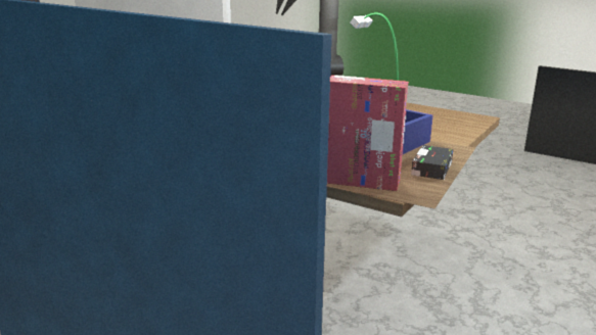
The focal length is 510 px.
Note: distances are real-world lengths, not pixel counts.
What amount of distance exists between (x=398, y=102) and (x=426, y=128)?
1.245 ft

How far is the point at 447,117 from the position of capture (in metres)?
1.61

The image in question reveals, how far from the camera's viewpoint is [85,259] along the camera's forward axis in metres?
1.01

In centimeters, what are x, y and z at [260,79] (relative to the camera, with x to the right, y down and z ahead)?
(-4.6, -11.3, 66.3)

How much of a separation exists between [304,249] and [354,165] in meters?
0.37

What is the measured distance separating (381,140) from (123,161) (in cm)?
46.9

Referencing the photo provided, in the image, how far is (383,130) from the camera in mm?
1002

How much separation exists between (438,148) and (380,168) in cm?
24.0

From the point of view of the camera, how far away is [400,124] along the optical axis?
3.242 ft

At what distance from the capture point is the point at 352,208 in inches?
105.64

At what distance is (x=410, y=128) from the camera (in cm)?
125.5

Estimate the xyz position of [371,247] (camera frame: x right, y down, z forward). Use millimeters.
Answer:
(334, 362, 2297)

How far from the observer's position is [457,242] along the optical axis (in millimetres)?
2335

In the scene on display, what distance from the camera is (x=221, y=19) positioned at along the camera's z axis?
1.93 metres

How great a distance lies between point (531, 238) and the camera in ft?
7.77

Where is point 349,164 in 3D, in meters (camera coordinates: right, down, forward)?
(0.106, -0.005, 1.047)

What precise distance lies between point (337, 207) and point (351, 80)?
5.665ft
